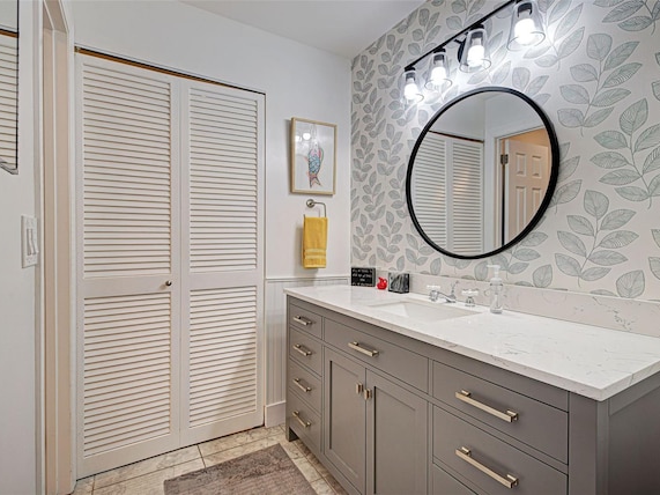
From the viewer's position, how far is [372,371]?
4.80 feet

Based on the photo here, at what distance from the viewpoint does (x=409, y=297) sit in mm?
1965

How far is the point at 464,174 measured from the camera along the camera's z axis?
185 cm

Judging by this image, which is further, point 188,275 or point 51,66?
point 188,275

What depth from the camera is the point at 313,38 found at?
236cm

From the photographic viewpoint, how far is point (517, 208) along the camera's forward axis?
158 cm

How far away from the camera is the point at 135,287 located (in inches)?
76.2

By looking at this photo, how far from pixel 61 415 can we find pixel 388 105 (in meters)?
2.39

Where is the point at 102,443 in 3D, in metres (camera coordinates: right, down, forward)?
(-1.17, 1.00, 1.89)

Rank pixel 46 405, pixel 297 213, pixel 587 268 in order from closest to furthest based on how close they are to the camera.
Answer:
pixel 587 268 → pixel 46 405 → pixel 297 213

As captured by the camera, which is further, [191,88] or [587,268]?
[191,88]

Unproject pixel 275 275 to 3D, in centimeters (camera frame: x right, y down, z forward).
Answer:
(-35, 18, 234)

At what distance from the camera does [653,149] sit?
118cm

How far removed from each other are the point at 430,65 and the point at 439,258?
104 centimetres

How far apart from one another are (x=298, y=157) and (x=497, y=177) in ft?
4.02

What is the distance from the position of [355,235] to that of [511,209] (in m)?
1.17

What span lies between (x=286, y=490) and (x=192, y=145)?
1857 mm

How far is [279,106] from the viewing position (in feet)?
7.67

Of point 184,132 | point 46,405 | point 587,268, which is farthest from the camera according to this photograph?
point 184,132

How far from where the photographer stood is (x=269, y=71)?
230cm

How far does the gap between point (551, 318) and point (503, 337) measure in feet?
1.37

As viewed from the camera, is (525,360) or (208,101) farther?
(208,101)

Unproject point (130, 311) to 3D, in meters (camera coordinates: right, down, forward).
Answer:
(-1.05, 0.34, 1.93)
